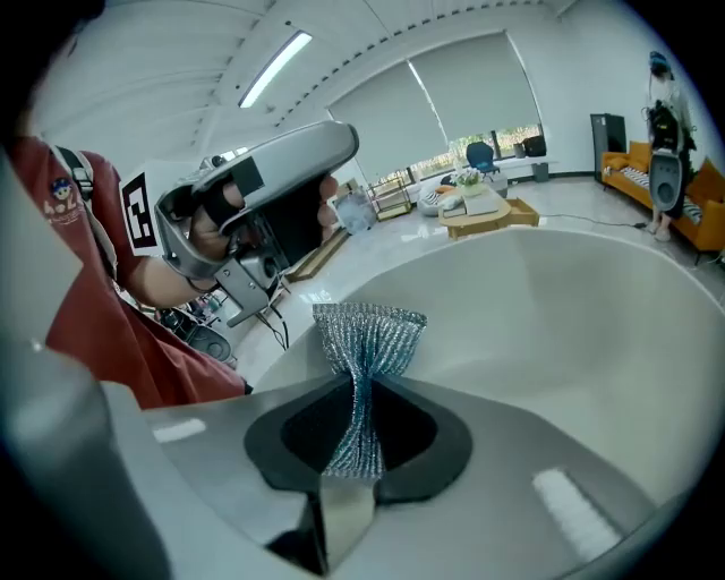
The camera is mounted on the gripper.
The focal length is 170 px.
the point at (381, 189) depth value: 3197 millimeters
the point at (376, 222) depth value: 3306 millimeters
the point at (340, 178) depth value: 3280 millimeters
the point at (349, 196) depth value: 2934 millimeters
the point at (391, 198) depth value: 3042 millimeters
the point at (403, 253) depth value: 2002 millimeters
